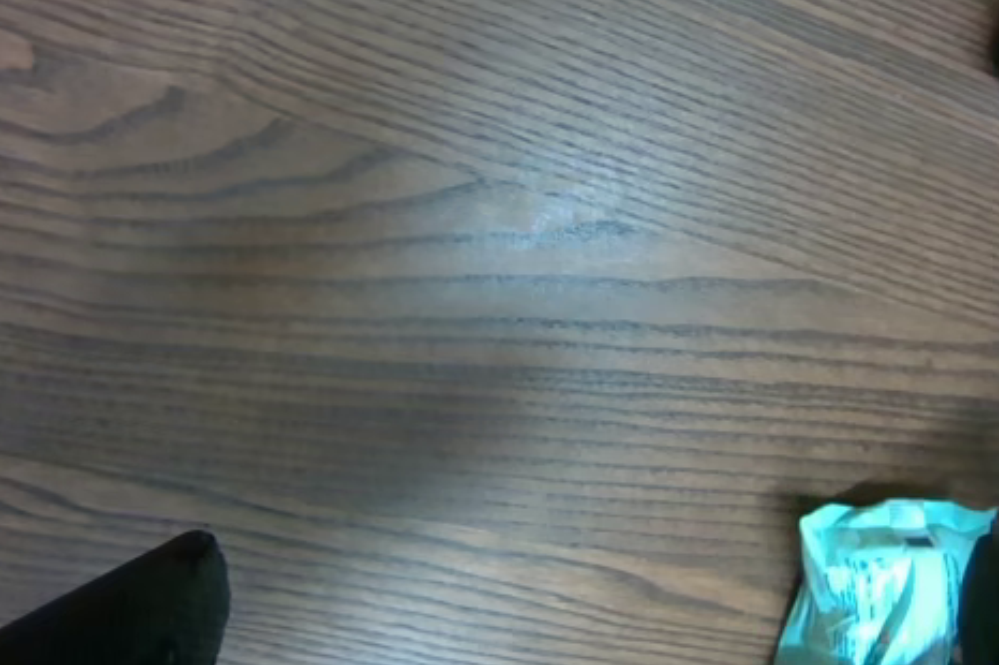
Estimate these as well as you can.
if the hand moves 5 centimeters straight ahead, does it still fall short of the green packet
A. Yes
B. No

A

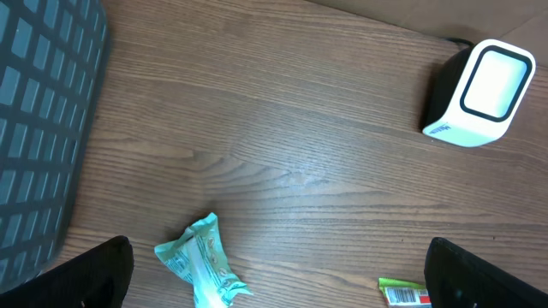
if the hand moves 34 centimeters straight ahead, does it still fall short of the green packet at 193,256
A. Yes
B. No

B

